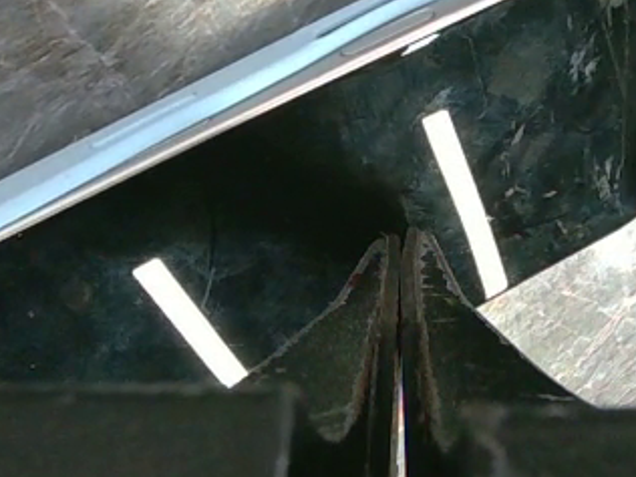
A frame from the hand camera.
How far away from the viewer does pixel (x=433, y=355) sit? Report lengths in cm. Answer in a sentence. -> The range from the camera to pixel (x=433, y=355) is 9 cm.
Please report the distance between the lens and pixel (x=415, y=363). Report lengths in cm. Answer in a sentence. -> In camera coordinates, pixel (x=415, y=363) has a depth of 9 cm.
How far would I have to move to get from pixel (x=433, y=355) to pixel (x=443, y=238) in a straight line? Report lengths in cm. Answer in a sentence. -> Pixel (x=443, y=238) lies at a distance from pixel (x=433, y=355) of about 7 cm.
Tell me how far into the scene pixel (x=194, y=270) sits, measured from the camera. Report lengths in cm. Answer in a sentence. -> The distance from the camera to pixel (x=194, y=270) is 14 cm.
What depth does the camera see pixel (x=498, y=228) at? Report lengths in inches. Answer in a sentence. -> Pixel (x=498, y=228) sits 6 in from the camera.
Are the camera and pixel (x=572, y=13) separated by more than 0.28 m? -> no
